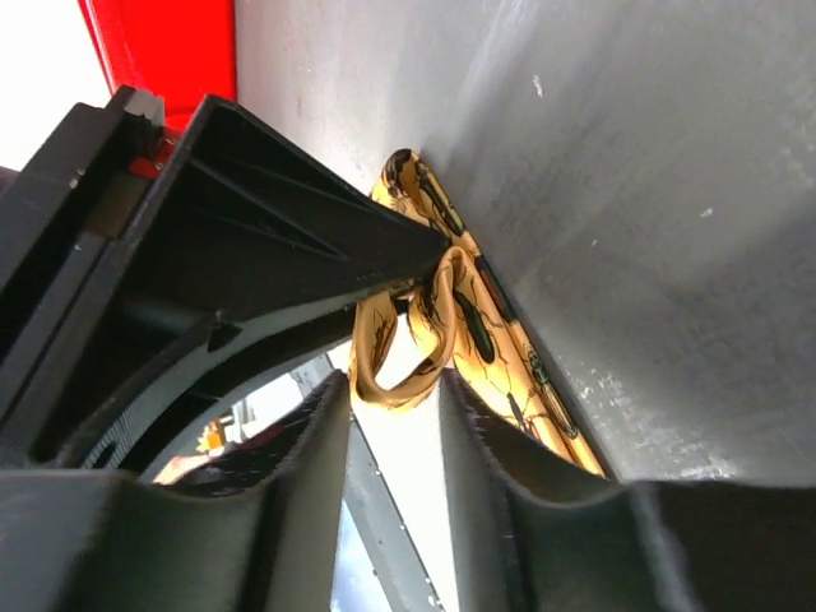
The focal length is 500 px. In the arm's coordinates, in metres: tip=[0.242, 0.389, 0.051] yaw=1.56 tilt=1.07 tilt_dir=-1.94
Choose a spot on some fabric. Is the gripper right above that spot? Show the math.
Fabric: at (463, 321)
Where the gripper would land: (468, 350)
Offset right in the picture ≈ -0.005 m
Offset up in the picture ≈ 0.008 m
Picture right, in the arm's axes = (cos(yaw), sin(yaw)) = (cos(1.56), sin(1.56)) = (0.011, 1.000)
Picture up, in the arm's axes = (-sin(yaw), cos(yaw)) = (-1.000, 0.011)
Move = offset right × picture right + offset up × picture up = -0.005 × (0.011, 1.000) + 0.008 × (-1.000, 0.011) = (-0.008, -0.005) m
New position = tip + move = (0.242, 0.389) + (-0.008, -0.005) = (0.234, 0.384) m
Distance to move = √((-0.008)² + (-0.005)²) = 0.009 m
Lined up (within 0.02 m)? 0.009 < 0.02, so yes
